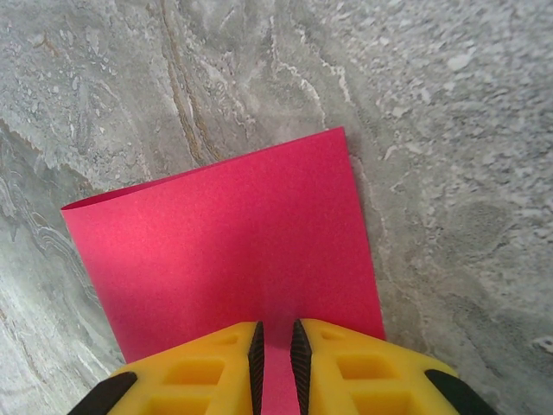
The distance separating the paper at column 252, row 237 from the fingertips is 31 mm.
